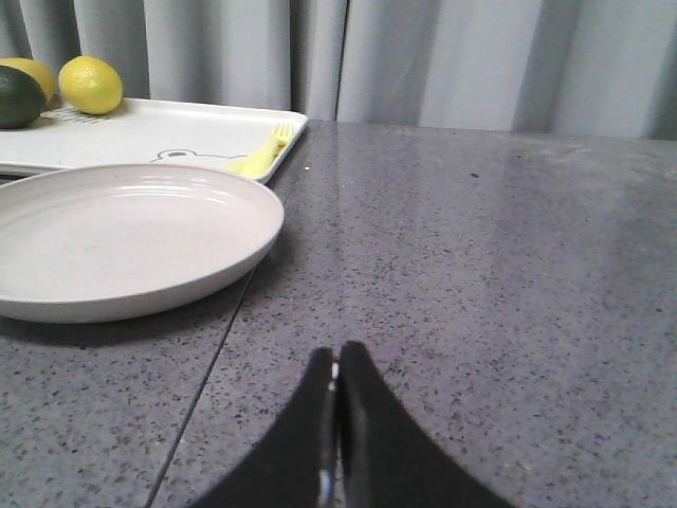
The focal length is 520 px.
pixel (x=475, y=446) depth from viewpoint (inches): 8
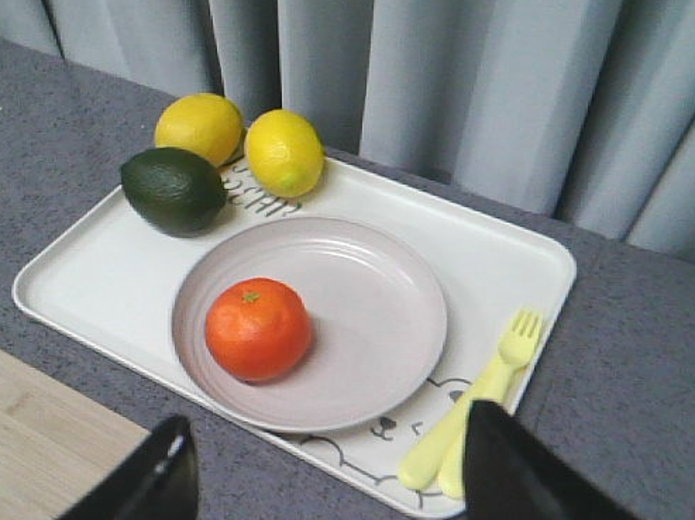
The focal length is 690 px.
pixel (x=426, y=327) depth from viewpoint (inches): 21
